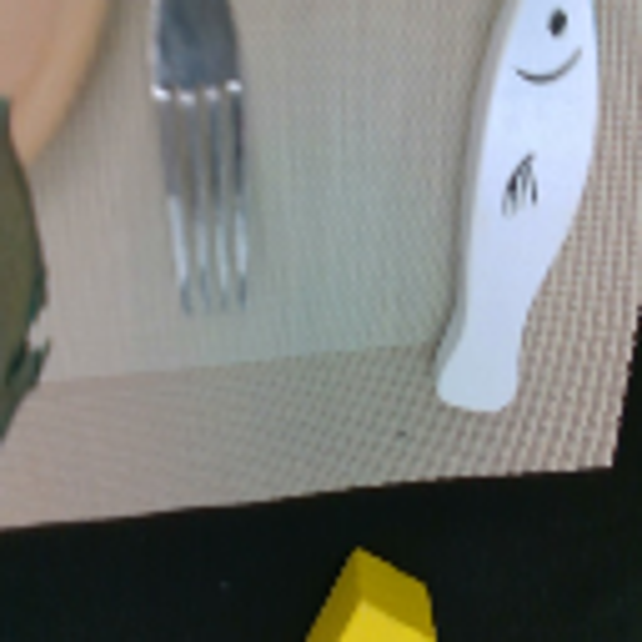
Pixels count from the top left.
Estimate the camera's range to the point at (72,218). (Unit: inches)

8 in.

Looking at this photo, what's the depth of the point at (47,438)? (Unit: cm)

24 cm.

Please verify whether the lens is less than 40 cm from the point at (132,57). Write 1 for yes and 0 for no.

1

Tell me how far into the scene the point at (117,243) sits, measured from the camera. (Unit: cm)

21 cm.

